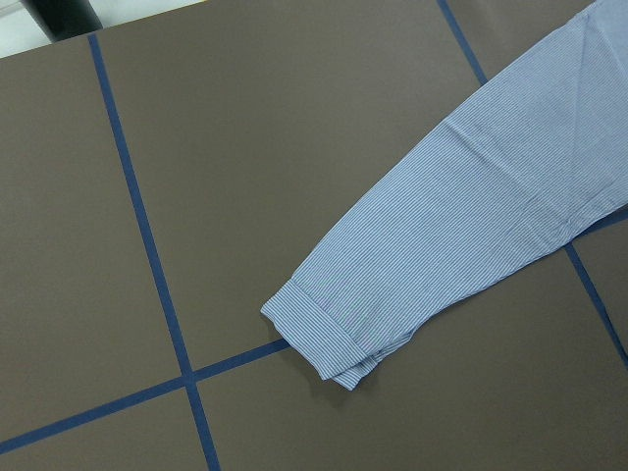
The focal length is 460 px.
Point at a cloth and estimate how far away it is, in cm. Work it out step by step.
Location: (524, 166)
Opposite edges: (428, 134), (529, 263)
Apparent size = √((529 - 428)² + (263 - 134)²) = 164 px
Physical size ≈ 17.1 cm
Depth = focal length · physical size / apparent size = 460 · 17.1 / 164 = 48.0 cm
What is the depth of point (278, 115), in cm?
49.8
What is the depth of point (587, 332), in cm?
44.8
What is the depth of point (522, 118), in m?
0.504
